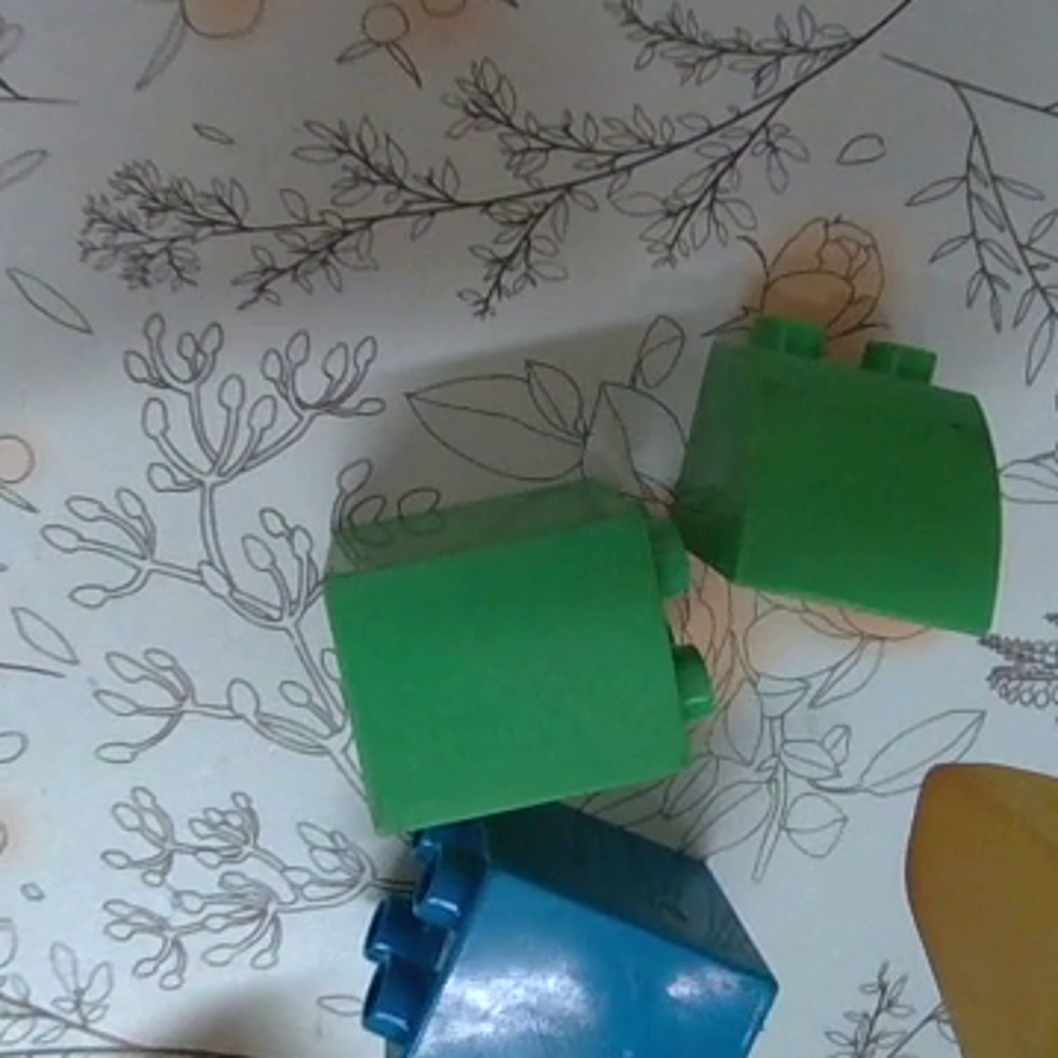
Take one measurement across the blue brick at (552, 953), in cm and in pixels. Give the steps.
Actual span ≈ 5.1 cm
Opposite edges: (366, 953), (758, 953)
Span in pixels = 758 − 366 = 392 px
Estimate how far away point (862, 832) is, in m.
0.168
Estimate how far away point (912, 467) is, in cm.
13.8
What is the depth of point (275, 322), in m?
0.162
